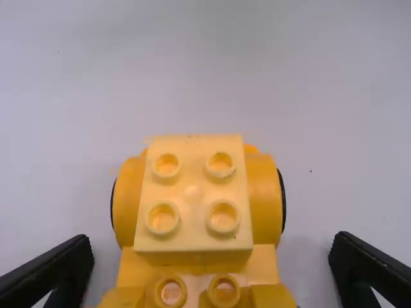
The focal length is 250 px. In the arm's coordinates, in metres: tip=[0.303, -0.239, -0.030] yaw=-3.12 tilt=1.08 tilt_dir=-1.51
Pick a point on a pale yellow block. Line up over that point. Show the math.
Pale yellow block: at (194, 247)
Going straight down, the gripper lands at: (212, 247)
Gap right in the image ≈ -0.002 m
Gap up in the image ≈ -0.008 m
Image right, in the arm's axes = (cos(yaw), sin(yaw)) = (cos(-3.12), sin(-3.12)) = (-1.000, -0.022)
Image up, in the arm's axes = (-sin(yaw), cos(yaw)) = (0.022, -1.000)
Move = gap right × image right + gap up × image up = -0.002 × (-1.000, -0.022) + (-0.008) × (0.022, -1.000) = (0.002, 0.008) m
Goal = tip + move = (0.303, -0.239) + (0.002, 0.008) = (0.305, -0.231) m
Distance to move = √(0.002² + 0.008²) = 0.008 m
Already lined up (within 0.02 m)? 0.008 < 0.02, so yes
